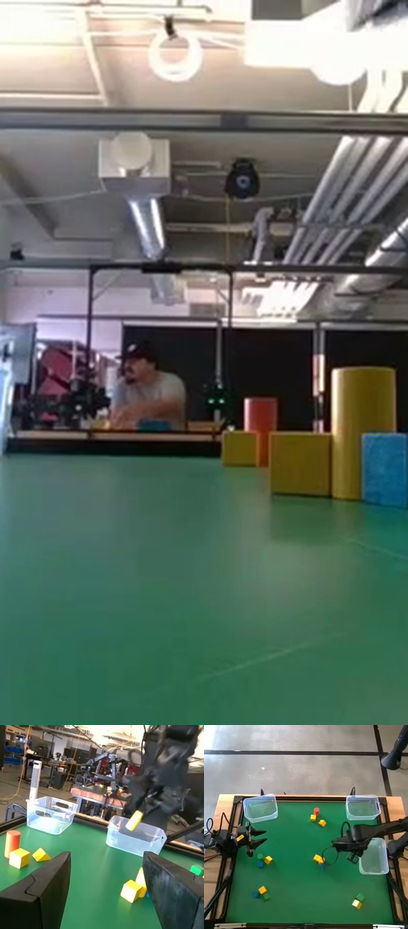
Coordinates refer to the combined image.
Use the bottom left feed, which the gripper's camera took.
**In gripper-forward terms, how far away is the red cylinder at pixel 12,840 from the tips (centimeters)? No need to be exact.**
Close to 28 cm.

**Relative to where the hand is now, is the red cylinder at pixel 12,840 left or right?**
I'd say left.

